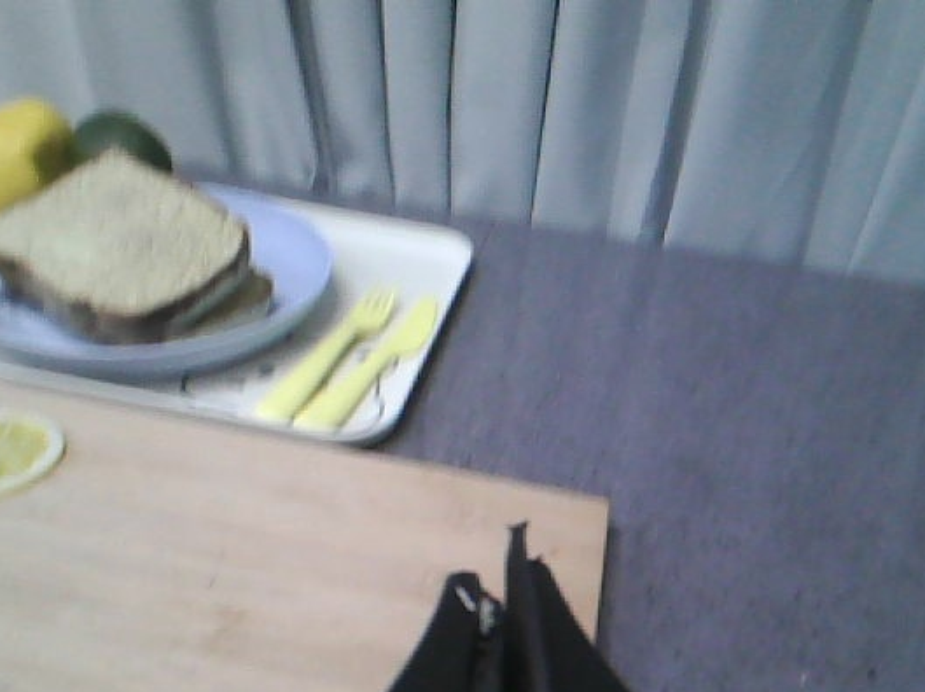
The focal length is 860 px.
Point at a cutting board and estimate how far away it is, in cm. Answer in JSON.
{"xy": [172, 621], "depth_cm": 33.4}
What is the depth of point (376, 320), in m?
0.56
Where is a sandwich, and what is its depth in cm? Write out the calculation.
Location: (123, 252)
Edges: (29, 197), (238, 320)
Size in pixels = sqrt((238 - 29)^2 + (320 - 197)^2) = 243 px
True size ≈ 15.4 cm
Distance = focal length * true size / size in pixels = 860 * 15.4 / 243 = 54.5 cm
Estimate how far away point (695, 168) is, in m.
0.69
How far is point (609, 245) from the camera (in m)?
0.72
